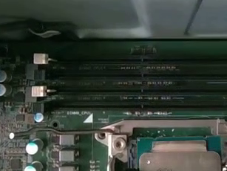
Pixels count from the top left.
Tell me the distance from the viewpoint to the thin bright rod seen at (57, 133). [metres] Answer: Approximately 0.206 metres.
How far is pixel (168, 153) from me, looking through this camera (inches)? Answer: Roughly 6.0 inches.
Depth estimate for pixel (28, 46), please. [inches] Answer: The depth is 8.3 inches.
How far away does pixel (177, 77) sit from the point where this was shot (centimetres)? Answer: Maybe 19.3 centimetres.
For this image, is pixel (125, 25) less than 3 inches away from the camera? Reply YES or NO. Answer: NO
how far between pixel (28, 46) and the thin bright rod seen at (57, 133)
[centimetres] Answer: They're about 6.3 centimetres apart.
